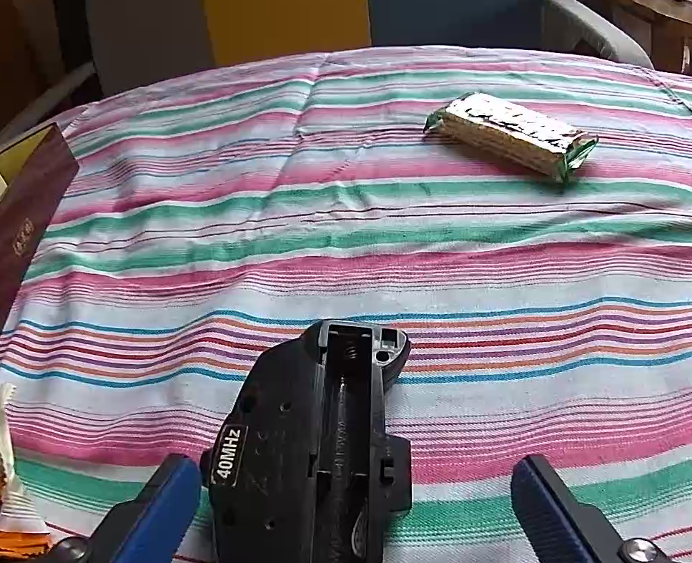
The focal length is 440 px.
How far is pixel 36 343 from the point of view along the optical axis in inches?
7.70

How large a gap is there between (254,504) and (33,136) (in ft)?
1.295

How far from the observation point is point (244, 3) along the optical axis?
84.3 cm

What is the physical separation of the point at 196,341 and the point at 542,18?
0.962m

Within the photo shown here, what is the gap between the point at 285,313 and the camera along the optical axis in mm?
188

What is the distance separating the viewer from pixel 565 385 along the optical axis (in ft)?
0.472

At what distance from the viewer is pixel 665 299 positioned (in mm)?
164

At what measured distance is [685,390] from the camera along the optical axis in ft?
0.433

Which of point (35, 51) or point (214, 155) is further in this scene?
point (35, 51)

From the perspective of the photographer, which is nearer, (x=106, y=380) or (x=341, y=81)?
(x=106, y=380)

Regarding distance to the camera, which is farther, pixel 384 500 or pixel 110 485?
pixel 110 485

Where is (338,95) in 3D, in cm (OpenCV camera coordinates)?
(-0.7, -15.9, 35.2)

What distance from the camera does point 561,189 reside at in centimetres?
23.0

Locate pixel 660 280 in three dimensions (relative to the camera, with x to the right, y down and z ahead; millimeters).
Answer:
(151, -5, 172)

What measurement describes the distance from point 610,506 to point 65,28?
1512 millimetres

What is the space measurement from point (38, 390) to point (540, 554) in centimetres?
22.1

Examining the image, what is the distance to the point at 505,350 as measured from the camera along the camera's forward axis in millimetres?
160
